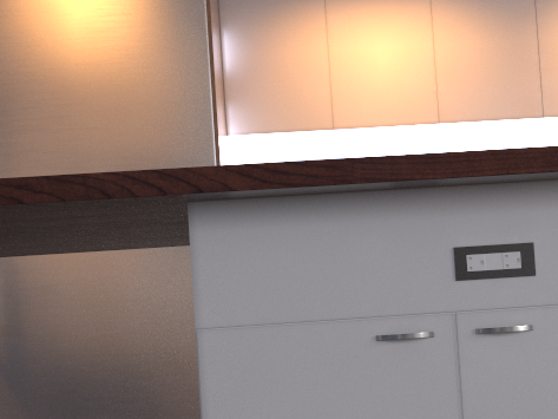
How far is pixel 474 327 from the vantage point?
206 cm

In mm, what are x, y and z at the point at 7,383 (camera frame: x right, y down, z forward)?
(-1053, 677, 4115)

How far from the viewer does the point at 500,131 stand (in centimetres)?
503

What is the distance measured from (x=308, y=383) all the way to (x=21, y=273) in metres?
2.36

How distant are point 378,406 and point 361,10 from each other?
3.11 m

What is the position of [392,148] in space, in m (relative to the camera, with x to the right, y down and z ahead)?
(0.54, -0.29, 5.03)

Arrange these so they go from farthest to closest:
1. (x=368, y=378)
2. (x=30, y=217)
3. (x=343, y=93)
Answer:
(x=343, y=93), (x=30, y=217), (x=368, y=378)

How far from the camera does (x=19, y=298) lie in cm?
415

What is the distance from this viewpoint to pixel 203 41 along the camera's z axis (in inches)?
168

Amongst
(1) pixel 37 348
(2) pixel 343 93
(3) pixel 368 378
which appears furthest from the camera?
(2) pixel 343 93

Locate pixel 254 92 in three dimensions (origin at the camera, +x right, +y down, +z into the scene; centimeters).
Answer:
(-11, -53, 483)

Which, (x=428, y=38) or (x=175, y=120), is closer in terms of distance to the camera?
(x=175, y=120)

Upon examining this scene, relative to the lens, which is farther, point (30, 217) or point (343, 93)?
point (343, 93)

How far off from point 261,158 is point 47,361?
1488 mm

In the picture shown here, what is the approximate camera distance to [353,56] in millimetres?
4840

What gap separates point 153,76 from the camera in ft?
13.9

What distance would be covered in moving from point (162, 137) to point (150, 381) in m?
0.96

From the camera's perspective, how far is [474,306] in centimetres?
206

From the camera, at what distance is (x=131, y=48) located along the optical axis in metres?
4.24

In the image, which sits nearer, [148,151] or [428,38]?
[148,151]

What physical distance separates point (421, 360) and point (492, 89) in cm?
297

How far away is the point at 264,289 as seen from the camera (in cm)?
208

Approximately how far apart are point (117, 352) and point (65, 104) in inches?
39.0
